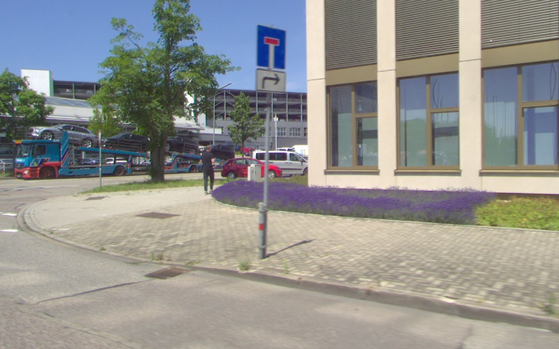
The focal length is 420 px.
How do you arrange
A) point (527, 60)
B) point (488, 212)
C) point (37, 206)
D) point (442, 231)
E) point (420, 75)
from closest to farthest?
point (442, 231), point (488, 212), point (527, 60), point (420, 75), point (37, 206)

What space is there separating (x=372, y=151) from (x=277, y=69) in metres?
9.09

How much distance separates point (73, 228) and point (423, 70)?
10863 mm

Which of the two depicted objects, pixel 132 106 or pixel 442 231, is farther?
pixel 132 106

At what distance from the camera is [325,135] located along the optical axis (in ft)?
50.5

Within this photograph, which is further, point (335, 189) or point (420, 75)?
point (335, 189)

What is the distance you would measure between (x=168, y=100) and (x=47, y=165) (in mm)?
14400

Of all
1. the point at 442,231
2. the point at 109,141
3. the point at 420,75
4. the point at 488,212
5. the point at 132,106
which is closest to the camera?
the point at 442,231

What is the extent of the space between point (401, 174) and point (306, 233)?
613cm

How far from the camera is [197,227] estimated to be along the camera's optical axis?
32.8 feet

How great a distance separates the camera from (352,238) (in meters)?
8.10

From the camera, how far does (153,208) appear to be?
1320cm

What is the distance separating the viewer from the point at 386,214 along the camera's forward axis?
32.0 feet

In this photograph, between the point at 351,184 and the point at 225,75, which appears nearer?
the point at 351,184

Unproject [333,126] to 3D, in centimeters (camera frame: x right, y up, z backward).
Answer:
(208, 176, -1599)

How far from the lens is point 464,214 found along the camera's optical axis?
8826mm

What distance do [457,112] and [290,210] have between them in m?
6.11

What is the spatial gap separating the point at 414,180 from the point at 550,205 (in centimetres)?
431

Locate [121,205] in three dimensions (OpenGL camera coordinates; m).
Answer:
(-5.25, -0.99, -14.72)

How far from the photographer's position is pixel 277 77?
6.48 metres

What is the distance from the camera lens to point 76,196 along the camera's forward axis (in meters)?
18.6

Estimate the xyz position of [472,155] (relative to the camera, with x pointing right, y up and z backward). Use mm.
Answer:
(5846, 533, -12365)

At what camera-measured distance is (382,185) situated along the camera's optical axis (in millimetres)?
14143
